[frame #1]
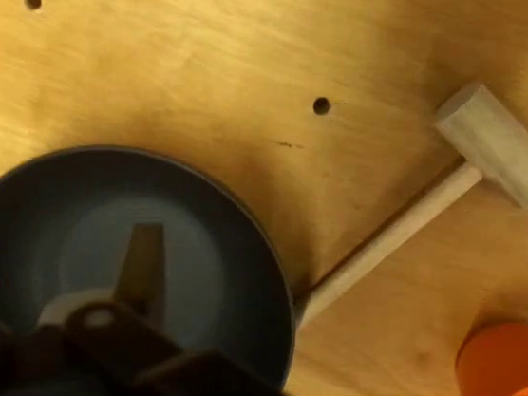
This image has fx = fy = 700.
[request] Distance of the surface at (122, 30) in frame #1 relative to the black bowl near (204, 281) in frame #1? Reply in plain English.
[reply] Straight line: 5.6 in.
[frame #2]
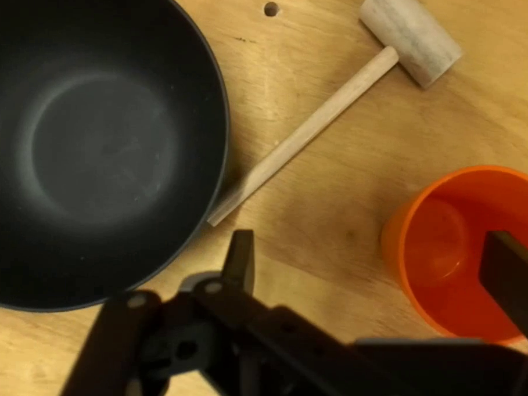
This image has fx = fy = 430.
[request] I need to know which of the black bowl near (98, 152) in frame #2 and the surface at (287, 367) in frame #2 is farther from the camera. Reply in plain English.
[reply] The black bowl near (98, 152) in frame #2, by depth.
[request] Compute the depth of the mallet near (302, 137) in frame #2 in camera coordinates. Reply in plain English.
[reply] Roughly 10.2 in.
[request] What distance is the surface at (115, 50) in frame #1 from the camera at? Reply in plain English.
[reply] Approximately 14.2 in.
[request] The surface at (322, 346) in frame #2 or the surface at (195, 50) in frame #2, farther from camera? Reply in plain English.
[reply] That would be the surface at (195, 50) in frame #2.
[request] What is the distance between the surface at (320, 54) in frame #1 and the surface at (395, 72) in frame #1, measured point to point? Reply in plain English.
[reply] Around 1.5 in.
